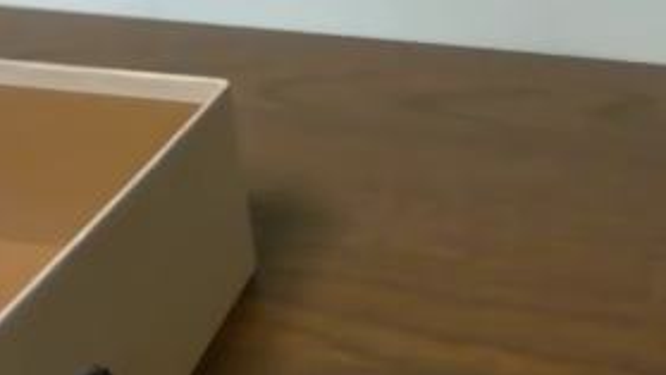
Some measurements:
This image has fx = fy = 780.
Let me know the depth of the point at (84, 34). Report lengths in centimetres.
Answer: About 66.1 cm.
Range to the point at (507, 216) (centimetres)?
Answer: Roughly 41.3 cm from the viewpoint.
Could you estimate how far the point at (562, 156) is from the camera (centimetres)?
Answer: It's about 46.1 cm away.
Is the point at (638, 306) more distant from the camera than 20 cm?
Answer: yep
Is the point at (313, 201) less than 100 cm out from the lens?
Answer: yep
